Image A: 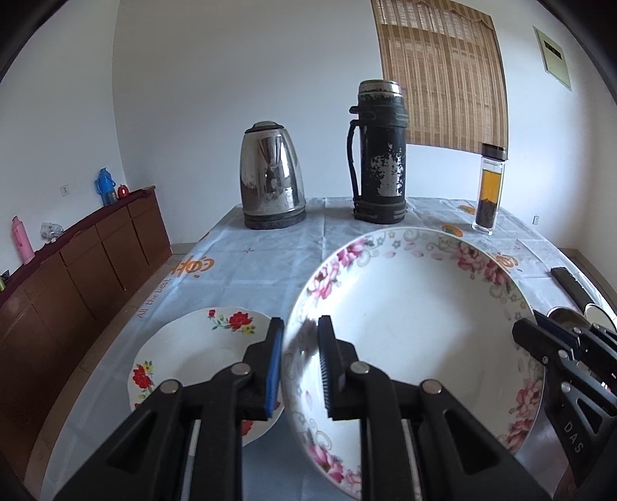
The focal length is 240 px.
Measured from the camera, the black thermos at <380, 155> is 0.44 m away.
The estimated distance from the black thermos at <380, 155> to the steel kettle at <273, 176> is 0.24 m.
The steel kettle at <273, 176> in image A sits 0.50 m from the camera.
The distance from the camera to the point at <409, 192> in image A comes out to 1.69 m.
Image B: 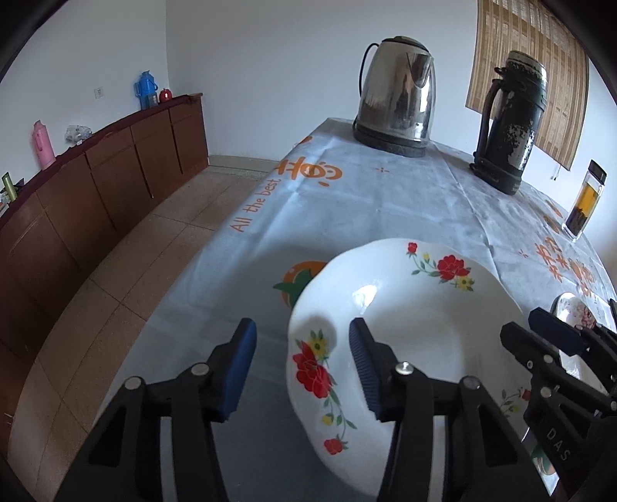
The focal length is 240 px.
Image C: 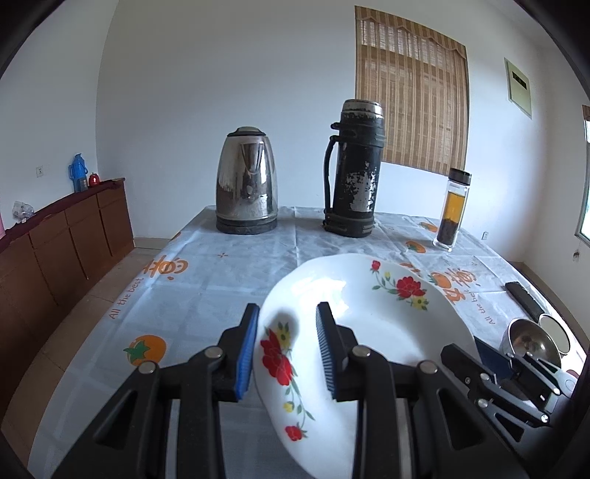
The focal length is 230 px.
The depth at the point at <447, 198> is 0.46 m.
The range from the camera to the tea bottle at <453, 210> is 0.46 m.
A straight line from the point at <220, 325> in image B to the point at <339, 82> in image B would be 1.75 m long.
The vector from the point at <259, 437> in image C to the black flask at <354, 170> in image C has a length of 0.50 m.
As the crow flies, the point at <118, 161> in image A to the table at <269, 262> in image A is 2.55 m.
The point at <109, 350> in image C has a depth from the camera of 0.19 m.
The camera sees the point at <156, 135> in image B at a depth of 1.35 m.
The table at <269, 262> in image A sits 0.41 m from the camera.
